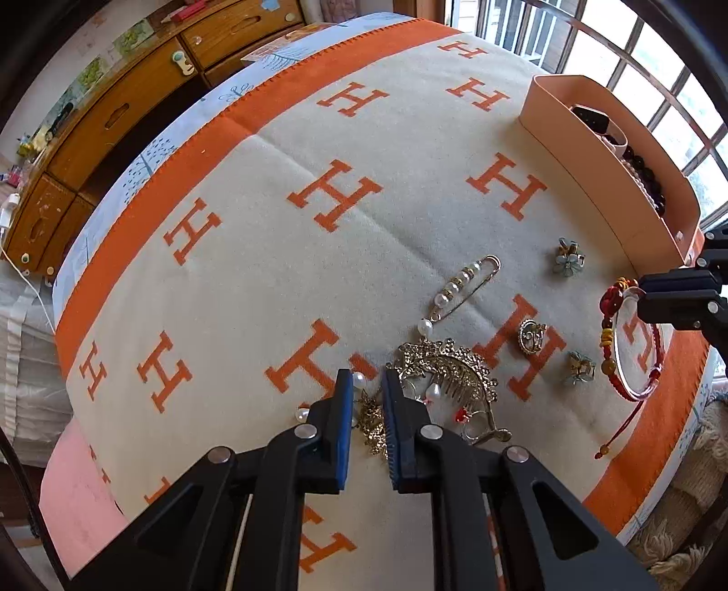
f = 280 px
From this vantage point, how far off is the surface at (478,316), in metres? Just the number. 0.143
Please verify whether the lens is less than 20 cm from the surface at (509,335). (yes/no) Yes
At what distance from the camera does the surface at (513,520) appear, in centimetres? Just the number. 4.7
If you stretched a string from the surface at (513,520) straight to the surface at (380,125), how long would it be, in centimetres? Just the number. 23.4
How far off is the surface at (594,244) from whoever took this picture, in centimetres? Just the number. 14.2
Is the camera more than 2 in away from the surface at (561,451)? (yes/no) Yes
